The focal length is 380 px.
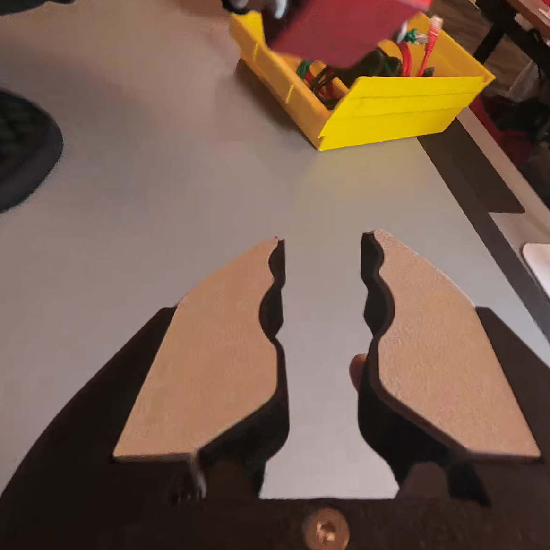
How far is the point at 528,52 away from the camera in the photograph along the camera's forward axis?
1.595 metres

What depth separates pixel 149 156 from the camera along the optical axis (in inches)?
14.09

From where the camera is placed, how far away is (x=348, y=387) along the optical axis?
28.2cm

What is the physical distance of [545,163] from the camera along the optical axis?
230.1 centimetres

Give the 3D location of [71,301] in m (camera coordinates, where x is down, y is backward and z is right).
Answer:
(0.017, -0.265, -0.127)

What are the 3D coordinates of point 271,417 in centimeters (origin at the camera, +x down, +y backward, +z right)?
(2.6, -7.2, 0.0)

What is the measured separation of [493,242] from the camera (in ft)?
1.457

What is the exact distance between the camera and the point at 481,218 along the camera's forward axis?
0.466 meters

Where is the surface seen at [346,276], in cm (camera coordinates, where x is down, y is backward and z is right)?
(0.1, -34.4, 6.8)

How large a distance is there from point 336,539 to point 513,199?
23.76 inches

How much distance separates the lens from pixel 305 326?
302mm

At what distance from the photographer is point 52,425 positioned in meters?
0.074

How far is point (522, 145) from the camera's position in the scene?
184.0 cm

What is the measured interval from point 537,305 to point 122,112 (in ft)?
1.582

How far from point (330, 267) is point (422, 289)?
9.77 inches
